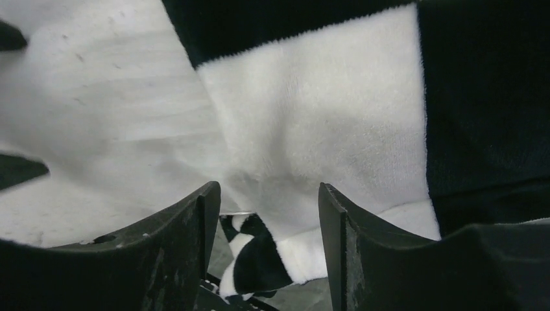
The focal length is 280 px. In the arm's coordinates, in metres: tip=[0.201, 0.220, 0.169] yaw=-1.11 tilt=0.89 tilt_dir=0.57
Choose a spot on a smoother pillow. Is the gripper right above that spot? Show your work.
Smoother pillow: at (98, 97)
Spot straight below the gripper: (274, 186)
Offset right in the image ~ -0.094 m
Offset up in the image ~ 0.050 m
Image right, in the arm's axes = (cos(yaw), sin(yaw)) = (cos(-1.11), sin(-1.11)) = (0.445, -0.896)
Image up, in the arm's axes = (-sin(yaw), cos(yaw)) = (0.896, 0.445)
Move = offset right * image right + offset up * image up = -0.094 * (0.445, -0.896) + 0.050 * (0.896, 0.445) = (0.003, 0.106) m
New position = tip + move = (0.201, 0.220) + (0.003, 0.106) = (0.204, 0.326) m
Length of the move = sqrt(0.003**2 + 0.106**2) = 0.106 m
Lined up (within 0.02 m)? 0.106 >= 0.02, so no
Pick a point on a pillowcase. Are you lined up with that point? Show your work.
Pillowcase: at (325, 129)
Spot straight below the gripper: (274, 186)
Offset right in the image ~ 0.029 m
Offset up in the image ~ 0.031 m
Image right, in the arm's axes = (cos(yaw), sin(yaw)) = (cos(-1.11), sin(-1.11)) = (0.445, -0.896)
Image up, in the arm's axes = (-sin(yaw), cos(yaw)) = (0.896, 0.445)
Move = offset right * image right + offset up * image up = 0.029 * (0.445, -0.896) + 0.031 * (0.896, 0.445) = (0.041, -0.012) m
New position = tip + move = (0.201, 0.220) + (0.041, -0.012) = (0.242, 0.208) m
Length of the move = sqrt(0.041**2 + (-0.012)**2) = 0.043 m
Lined up (within 0.02 m)? 0.043 >= 0.02, so no
